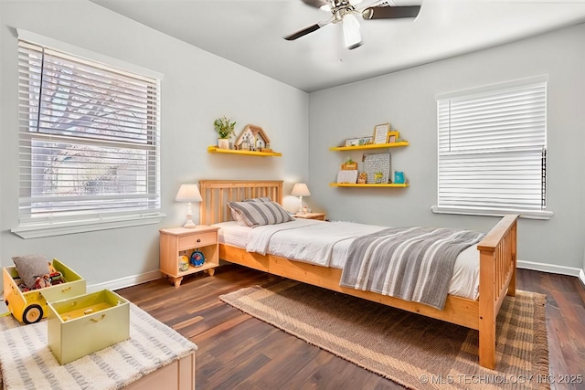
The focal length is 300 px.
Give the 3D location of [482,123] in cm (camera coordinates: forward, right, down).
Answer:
(365, 235, -88)

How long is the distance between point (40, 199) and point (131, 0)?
187cm

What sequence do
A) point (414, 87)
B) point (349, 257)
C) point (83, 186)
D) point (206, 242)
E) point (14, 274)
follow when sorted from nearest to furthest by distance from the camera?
point (14, 274) < point (349, 257) < point (83, 186) < point (206, 242) < point (414, 87)

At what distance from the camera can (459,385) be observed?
1.52m

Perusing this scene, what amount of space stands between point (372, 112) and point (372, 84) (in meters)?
0.43

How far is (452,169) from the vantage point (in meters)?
3.88

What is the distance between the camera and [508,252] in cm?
239

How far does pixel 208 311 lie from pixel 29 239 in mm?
1527

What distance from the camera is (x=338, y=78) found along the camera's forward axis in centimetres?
452

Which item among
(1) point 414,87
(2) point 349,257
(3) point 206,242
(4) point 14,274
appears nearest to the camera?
(4) point 14,274

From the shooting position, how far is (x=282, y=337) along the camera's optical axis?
2.02 m

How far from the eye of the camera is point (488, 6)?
8.80 ft

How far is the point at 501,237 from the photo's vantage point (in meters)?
1.77

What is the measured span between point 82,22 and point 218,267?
110 inches

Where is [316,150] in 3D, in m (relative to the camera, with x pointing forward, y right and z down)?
(5.18, 0.43, -0.79)

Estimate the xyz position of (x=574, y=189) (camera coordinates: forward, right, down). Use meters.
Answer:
(3.12, 2.98, -0.06)

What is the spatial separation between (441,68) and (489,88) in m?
0.64

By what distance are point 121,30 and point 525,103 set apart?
4.39m

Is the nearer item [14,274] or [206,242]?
[14,274]

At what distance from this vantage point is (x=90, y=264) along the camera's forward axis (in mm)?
2678

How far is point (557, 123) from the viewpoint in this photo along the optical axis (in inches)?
126

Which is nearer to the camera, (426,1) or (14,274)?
(14,274)

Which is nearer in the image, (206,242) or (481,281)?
(481,281)
